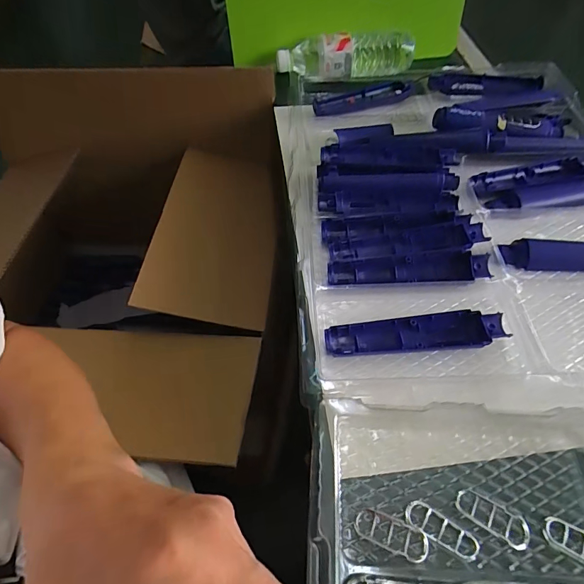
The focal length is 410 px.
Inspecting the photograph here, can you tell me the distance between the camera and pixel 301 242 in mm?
474

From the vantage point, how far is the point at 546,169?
0.54m

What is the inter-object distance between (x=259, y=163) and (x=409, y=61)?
32.1 centimetres

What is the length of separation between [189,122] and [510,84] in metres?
0.55

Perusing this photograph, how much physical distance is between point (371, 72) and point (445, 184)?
0.35m

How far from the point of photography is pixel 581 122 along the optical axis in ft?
1.98

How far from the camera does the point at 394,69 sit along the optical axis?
733 millimetres

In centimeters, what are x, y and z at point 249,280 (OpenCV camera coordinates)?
(-10.6, -2.9, 102.8)

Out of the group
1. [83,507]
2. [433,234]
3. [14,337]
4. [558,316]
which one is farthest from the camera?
[433,234]

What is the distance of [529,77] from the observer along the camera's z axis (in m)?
0.67

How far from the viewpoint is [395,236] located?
0.46 meters

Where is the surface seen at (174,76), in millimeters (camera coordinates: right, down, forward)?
(-187, -344, 653)

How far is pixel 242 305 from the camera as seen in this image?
42.03 inches

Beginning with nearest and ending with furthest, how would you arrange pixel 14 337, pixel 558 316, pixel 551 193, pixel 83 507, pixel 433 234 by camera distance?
pixel 83 507 → pixel 14 337 → pixel 558 316 → pixel 433 234 → pixel 551 193

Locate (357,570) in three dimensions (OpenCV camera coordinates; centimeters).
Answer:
(4.4, 18.6, 27.3)

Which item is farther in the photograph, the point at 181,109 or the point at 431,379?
the point at 181,109

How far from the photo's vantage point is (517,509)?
0.31 metres

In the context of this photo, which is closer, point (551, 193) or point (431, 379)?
point (431, 379)

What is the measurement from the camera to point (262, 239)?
95.1 cm

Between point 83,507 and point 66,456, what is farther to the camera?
point 66,456

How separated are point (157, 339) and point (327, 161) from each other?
1.049 feet

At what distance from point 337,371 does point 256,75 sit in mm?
479

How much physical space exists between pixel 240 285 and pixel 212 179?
0.974 feet
